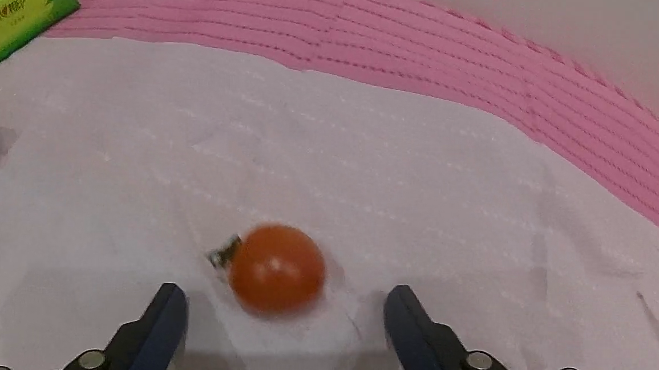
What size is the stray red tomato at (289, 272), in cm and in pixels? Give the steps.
Physical span ≈ 3.0 cm
Edges: (232, 256), (323, 282)
Span in pixels = √((323 − 232)² + (282 − 256)²) = 95 px
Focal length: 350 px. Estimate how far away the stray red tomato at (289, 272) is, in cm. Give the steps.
Distance from the camera = focal length × physical span / span in pixels = 350 × 3.0 / 95 = 11.1 cm
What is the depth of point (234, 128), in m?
0.171
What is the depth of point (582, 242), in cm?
12.8
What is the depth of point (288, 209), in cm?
14.5
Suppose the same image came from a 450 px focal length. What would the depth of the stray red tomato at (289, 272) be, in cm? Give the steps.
Distance from the camera = focal length × physical span / span in pixels = 450 × 3.0 / 95 = 14.2 cm
